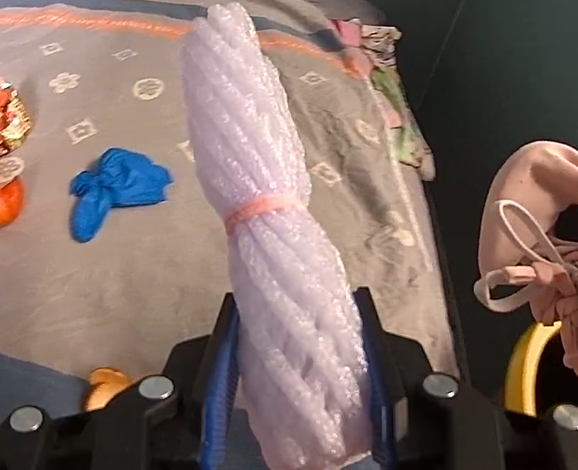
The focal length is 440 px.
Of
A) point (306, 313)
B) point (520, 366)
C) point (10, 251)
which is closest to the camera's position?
point (306, 313)

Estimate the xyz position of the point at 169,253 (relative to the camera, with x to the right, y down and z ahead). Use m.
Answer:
(-0.112, 0.018, 0.397)

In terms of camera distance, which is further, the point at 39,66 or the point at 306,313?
the point at 39,66

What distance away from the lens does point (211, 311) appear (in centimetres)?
36.1

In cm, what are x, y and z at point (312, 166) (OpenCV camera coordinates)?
(2.9, -8.4, 53.2)

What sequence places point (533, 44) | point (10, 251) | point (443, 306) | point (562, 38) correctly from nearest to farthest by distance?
point (10, 251) < point (443, 306) < point (562, 38) < point (533, 44)

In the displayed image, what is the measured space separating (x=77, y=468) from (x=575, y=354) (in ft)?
0.54

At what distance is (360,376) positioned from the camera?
0.308 feet

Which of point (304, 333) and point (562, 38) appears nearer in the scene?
point (304, 333)

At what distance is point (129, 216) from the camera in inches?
16.33

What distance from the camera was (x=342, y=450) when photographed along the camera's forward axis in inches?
3.46

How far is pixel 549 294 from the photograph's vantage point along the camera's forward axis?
0.490ft

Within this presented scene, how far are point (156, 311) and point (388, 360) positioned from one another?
293 millimetres

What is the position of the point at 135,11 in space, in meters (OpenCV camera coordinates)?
(-0.300, -0.425, 0.723)

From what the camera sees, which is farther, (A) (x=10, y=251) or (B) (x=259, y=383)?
(A) (x=10, y=251)

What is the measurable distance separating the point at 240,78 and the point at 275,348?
0.08 metres

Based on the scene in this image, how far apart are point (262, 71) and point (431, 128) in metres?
1.58

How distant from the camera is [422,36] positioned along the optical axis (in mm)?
1558

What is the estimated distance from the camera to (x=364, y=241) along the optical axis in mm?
459

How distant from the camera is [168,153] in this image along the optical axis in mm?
494

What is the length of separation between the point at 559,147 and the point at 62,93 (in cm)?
58.8

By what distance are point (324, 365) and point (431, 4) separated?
5.706 ft

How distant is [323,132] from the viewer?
22.51 inches
